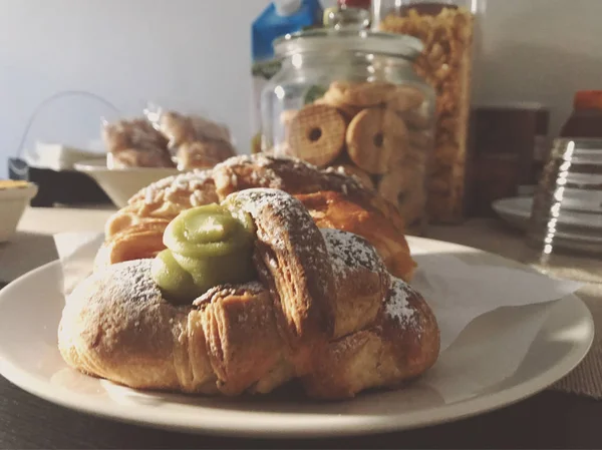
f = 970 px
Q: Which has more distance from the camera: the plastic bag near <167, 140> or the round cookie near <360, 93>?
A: The plastic bag.
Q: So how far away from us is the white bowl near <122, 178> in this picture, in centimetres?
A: 83.0 centimetres.
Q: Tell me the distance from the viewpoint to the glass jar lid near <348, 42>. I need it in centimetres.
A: 76.4 centimetres.
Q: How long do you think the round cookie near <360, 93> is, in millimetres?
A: 52 millimetres.
